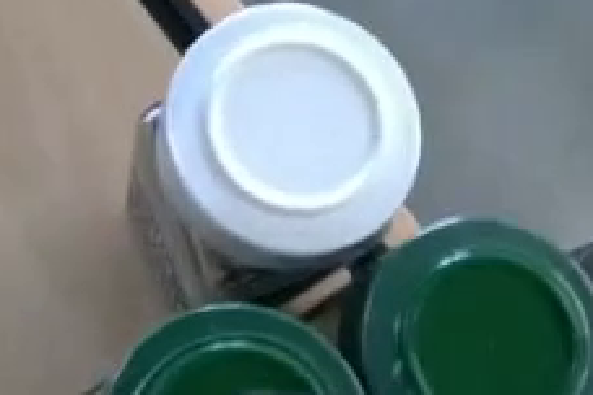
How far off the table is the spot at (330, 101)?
Measured up from the table, the spot at (330, 101) is at 107 mm.

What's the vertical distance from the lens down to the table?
The lens's height over the table is 237 mm.

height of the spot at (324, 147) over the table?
Measured up from the table, the spot at (324, 147) is at 107 mm.

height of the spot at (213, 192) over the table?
The spot at (213, 192) is 106 mm above the table.

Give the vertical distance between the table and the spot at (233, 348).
Measured up from the table, the spot at (233, 348) is at 106 mm.

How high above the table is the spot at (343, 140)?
Measured up from the table, the spot at (343, 140) is at 107 mm.

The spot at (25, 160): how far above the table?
The spot at (25, 160) is 0 mm above the table.

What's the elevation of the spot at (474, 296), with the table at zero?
The spot at (474, 296) is 106 mm above the table.

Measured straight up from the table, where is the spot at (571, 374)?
Measured up from the table, the spot at (571, 374) is at 106 mm.

